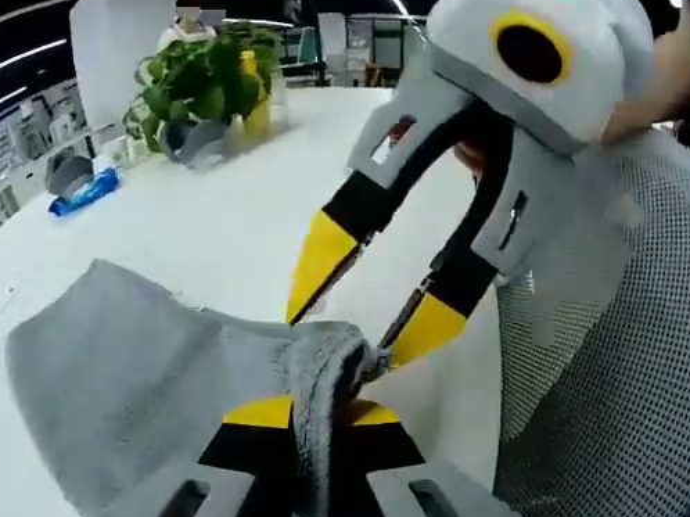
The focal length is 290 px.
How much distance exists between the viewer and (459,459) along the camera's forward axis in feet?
0.427

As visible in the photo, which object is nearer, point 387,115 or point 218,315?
point 387,115

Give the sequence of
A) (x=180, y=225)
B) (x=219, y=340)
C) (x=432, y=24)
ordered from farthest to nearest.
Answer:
(x=180, y=225)
(x=219, y=340)
(x=432, y=24)

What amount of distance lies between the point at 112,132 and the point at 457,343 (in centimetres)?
334.6

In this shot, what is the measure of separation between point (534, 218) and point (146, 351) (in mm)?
256

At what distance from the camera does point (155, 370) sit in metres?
0.165

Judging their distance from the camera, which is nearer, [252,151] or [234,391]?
[234,391]

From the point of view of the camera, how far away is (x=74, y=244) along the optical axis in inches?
11.94

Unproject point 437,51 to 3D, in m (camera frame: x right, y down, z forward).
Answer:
(0.038, -0.080, 0.090)

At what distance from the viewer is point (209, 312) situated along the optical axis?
21.0 centimetres

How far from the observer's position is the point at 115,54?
1676 millimetres

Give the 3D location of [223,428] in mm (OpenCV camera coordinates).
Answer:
(-37, 53, 74)

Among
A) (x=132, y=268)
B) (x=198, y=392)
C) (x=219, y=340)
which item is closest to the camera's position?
(x=198, y=392)

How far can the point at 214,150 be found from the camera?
48.4cm

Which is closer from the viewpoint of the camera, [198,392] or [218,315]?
[198,392]

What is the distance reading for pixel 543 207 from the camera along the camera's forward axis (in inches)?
3.98

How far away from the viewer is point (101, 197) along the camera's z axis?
1.412 ft

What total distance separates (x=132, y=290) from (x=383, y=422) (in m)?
0.256

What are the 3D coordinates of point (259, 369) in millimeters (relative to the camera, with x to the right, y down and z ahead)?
(-54, 71, 173)

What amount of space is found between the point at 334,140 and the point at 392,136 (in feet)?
1.571

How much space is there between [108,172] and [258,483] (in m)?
0.659

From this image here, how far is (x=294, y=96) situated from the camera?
3.809 ft

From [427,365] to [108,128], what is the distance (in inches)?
131.59
